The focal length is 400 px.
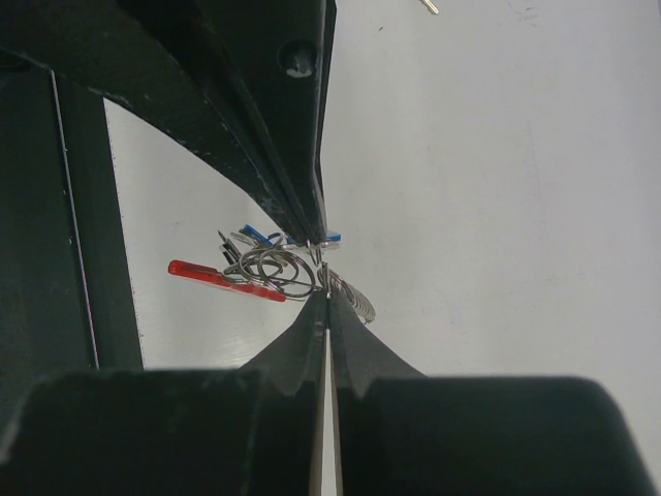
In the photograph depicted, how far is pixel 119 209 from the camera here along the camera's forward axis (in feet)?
1.106

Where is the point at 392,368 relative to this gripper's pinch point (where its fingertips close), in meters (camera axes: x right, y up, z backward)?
(0.014, -0.005, 0.069)

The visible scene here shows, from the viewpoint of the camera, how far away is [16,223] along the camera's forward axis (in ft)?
1.023

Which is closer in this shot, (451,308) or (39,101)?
(39,101)

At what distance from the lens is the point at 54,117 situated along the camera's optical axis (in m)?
0.325

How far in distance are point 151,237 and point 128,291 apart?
0.162 feet

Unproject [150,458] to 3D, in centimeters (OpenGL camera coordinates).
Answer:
(-1.3, -1.5, -2.9)

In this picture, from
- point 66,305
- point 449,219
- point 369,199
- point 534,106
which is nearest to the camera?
point 66,305

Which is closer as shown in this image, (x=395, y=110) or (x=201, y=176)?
(x=201, y=176)

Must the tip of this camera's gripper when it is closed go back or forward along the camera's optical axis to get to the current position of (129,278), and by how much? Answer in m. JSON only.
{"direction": "forward", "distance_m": 0.187}

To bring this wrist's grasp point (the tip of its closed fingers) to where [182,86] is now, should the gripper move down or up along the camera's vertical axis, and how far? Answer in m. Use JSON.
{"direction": "up", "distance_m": 0.048}

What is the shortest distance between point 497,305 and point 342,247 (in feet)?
0.627

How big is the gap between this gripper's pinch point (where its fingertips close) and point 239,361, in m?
0.239

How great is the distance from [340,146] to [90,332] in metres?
0.277

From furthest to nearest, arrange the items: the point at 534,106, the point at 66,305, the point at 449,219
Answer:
the point at 534,106 > the point at 449,219 > the point at 66,305

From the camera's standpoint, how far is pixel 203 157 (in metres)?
0.096

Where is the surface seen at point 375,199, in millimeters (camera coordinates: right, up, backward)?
(44, 54, -407)

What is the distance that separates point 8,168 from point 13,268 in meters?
0.078

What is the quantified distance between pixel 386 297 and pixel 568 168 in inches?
11.29

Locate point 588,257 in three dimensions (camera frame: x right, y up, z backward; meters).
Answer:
(0.313, -0.005, -0.488)

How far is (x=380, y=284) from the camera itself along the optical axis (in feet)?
1.324

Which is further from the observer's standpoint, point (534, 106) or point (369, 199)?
point (534, 106)

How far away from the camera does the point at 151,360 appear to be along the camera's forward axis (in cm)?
33.8

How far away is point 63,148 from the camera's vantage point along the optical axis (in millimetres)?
327

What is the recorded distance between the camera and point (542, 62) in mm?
483

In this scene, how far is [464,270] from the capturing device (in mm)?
434

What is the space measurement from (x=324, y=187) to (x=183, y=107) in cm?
31.7
